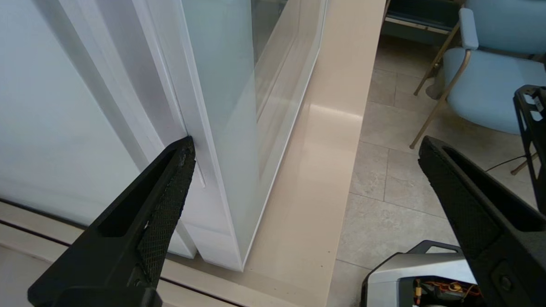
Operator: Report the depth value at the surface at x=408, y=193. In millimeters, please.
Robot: 1434 mm
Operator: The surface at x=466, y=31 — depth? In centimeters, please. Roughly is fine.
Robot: 123 cm
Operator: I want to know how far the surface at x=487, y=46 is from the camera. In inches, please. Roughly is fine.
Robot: 55 in
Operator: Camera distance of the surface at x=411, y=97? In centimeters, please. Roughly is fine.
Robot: 183 cm
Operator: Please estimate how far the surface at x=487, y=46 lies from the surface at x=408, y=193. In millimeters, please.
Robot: 796 mm
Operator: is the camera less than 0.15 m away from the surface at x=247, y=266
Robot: no
